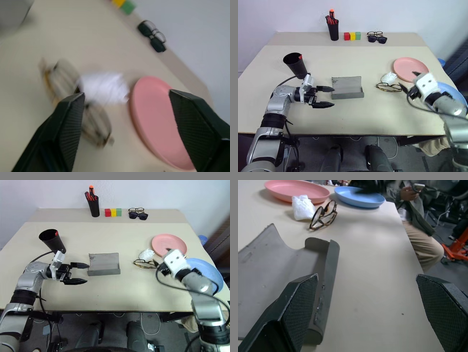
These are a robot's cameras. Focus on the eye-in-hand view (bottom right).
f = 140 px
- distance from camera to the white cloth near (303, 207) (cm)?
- 31.3 cm.
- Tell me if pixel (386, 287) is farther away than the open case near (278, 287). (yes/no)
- Yes.
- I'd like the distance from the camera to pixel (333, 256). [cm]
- It's about 19.8 cm away.
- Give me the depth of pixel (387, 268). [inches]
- The camera is 9.4 in from pixel (387, 268).
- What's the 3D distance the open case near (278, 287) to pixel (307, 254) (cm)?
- Roughly 7.5 cm in a straight line.
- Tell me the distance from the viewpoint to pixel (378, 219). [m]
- It's about 0.410 m away.
